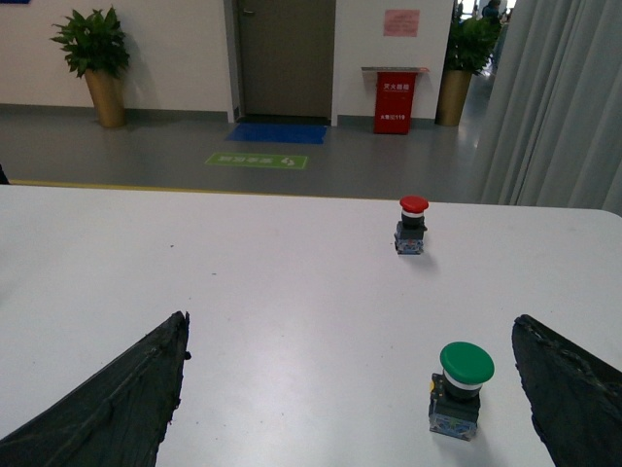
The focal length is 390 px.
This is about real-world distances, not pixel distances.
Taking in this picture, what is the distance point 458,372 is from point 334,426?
0.116 metres

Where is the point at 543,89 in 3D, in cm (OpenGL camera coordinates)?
(79.2, 50.6, -130.8)

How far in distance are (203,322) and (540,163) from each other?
1284 millimetres

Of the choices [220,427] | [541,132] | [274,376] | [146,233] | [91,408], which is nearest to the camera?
[91,408]

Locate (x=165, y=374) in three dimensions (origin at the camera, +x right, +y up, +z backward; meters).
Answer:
(-0.032, -0.030, -0.085)

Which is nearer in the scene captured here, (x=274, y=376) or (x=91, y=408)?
(x=91, y=408)

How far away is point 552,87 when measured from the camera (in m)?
1.247

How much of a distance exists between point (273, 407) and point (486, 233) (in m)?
0.419

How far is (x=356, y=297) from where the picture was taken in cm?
45.8

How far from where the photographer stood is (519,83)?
4.576 feet

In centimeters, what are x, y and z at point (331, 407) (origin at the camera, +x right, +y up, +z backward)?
(1.7, -14.5, -33.1)

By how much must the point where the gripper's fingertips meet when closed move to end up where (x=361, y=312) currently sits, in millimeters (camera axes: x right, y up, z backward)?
(47, -61, -334)

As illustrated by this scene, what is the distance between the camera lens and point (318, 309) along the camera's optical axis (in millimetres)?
440

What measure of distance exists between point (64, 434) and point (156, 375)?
22mm

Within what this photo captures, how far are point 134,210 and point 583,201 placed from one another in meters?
1.177

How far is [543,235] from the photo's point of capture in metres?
0.584

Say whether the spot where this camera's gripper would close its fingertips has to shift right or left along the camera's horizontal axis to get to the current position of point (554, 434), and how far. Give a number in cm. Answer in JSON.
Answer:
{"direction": "right", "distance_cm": 4.6}

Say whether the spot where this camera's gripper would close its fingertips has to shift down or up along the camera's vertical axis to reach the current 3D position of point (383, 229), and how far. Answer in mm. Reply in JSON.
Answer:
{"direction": "up", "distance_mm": 37}

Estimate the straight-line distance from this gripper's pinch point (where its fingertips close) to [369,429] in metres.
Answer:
0.254

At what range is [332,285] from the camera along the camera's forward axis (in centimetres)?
47.7

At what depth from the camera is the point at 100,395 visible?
2.70 inches

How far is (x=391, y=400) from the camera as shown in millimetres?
336

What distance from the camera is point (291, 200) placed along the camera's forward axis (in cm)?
68.3

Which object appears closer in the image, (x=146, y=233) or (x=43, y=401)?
(x=43, y=401)

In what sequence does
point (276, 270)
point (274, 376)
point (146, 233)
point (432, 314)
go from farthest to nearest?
point (146, 233), point (276, 270), point (432, 314), point (274, 376)

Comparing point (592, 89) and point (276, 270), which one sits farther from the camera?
point (592, 89)

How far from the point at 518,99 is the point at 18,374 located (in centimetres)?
161.8
